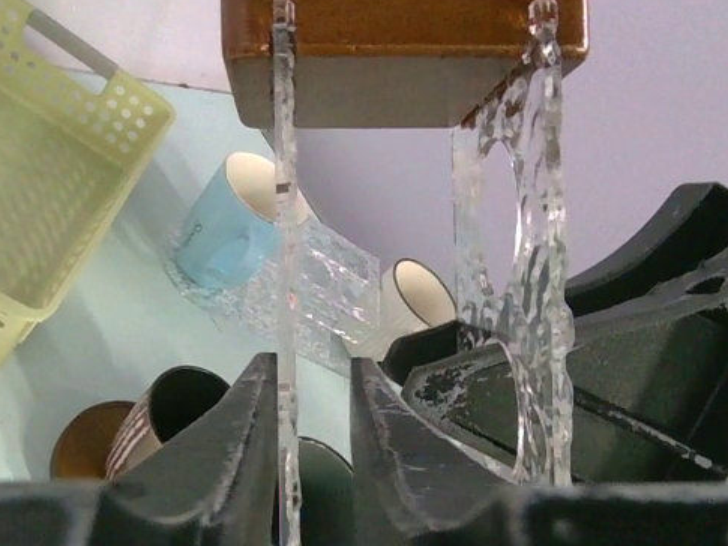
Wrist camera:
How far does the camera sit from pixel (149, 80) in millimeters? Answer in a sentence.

It's roughly 763 mm from the lens.

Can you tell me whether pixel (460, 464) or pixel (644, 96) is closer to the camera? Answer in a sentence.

Pixel (460, 464) is closer.

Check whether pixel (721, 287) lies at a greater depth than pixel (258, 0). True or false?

True.

